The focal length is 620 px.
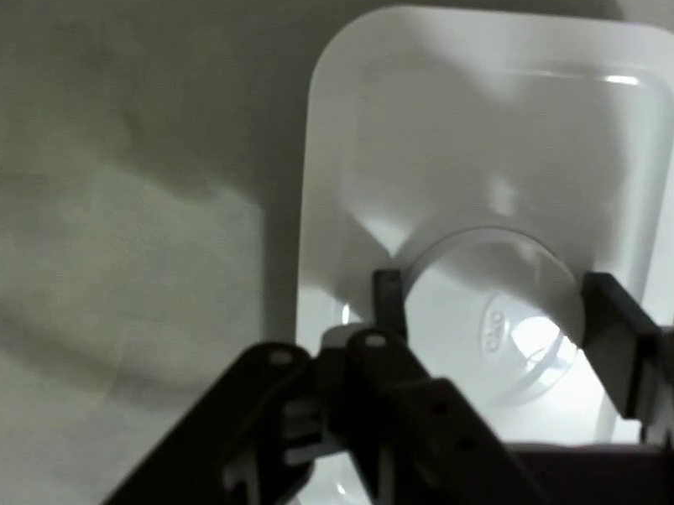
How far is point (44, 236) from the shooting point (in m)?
0.205

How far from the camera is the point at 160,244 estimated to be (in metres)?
0.204

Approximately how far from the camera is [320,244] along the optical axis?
171 mm

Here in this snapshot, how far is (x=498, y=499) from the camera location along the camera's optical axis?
7.4 centimetres

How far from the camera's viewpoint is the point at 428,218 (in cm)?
16.9

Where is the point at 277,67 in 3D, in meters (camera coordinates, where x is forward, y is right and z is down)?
(0.184, -0.017, -0.055)

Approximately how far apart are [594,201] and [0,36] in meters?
0.177

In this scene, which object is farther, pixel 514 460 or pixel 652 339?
pixel 652 339

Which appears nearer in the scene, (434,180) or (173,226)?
(434,180)

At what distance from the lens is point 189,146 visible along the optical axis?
193mm

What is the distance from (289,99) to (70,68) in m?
0.064

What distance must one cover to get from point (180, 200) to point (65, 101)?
0.143ft

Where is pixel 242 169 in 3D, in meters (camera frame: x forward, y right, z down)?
(0.194, -0.029, -0.026)

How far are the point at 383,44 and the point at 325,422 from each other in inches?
3.64

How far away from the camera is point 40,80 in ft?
0.622

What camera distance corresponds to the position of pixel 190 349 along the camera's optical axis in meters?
0.215

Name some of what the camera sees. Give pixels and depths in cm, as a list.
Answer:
- round knob [469, 354]: 17.1 cm
- lid [475, 320]: 16.8 cm
